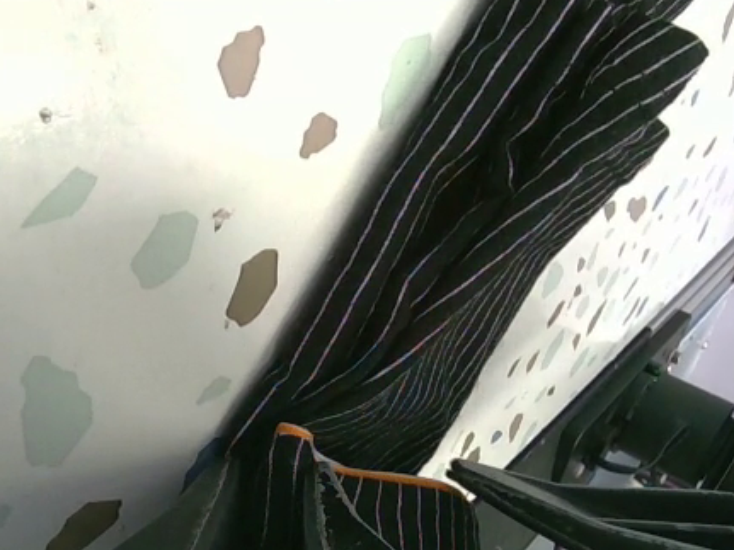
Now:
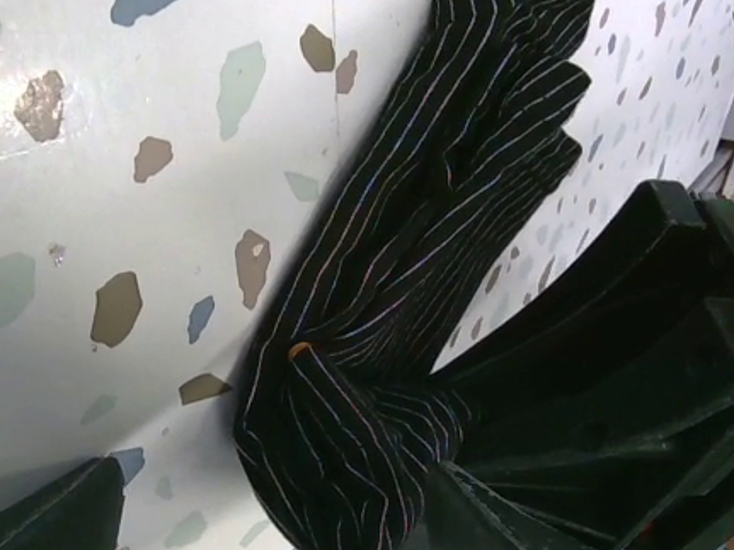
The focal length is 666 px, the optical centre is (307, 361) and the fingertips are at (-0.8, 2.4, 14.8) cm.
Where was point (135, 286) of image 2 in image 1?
[275, 266]
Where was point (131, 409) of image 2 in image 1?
[240, 395]
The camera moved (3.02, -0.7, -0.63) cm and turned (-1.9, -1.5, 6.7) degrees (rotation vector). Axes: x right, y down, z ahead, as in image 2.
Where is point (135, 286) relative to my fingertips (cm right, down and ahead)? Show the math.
Same point in image 1: (275, 266)
Lens distortion: small
With the camera's turn undone = (275, 266) rotated by (1.9, 1.5, -6.7) degrees = (280, 247)
Shift in x = 280 - 135 = 145 px
Pixels from centre = 280 - 307 = -27 px
Depth = (focal length * move right - pixels from centre * move ahead) / shift = (666 * 3.02 - (-27) * (-0.63)) / 145 = (2011.32 - 17.01) / 145 = 1994.31 / 145 = 13.8 cm
Right of the camera = (x - centre x) * depth / focal length = (135 - 307) * 13.8 / 666 = -3.6 cm
Down from the camera = (y - centre y) * depth / focal length = (286 - 361) * 13.8 / 666 = -1.6 cm
Offset = (right, down, depth) - fingertips = (-3.6, -1.6, 13.8) - (-0.8, 2.4, 14.8) = (-2.8, -4.0, -1.0) cm
If I closed now, would that point be between the fingertips? no
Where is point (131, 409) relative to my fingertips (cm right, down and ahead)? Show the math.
Same point in image 1: (240, 395)
Lens distortion: small
With the camera's turn undone = (240, 395) rotated by (1.9, 1.5, -6.7) degrees = (261, 379)
Shift in x = 261 - 131 = 130 px
Pixels from centre = 261 - 307 = -46 px
Depth = (focal length * move right - pixels from centre * move ahead) / shift = (666 * 3.02 - (-46) * (-0.63)) / 130 = (2011.32 - 28.98) / 130 = 1982.34 / 130 = 15.2 cm
Right of the camera = (x - centre x) * depth / focal length = (131 - 307) * 15.2 / 666 = -4.0 cm
Down from the camera = (y - centre y) * depth / focal length = (409 - 361) * 15.2 / 666 = 1.1 cm
Offset = (right, down, depth) - fingertips = (-4.0, 1.1, 15.2) - (-0.8, 2.4, 14.8) = (-3.2, -1.3, 0.4) cm
If I closed now, would that point be between the fingertips? maybe
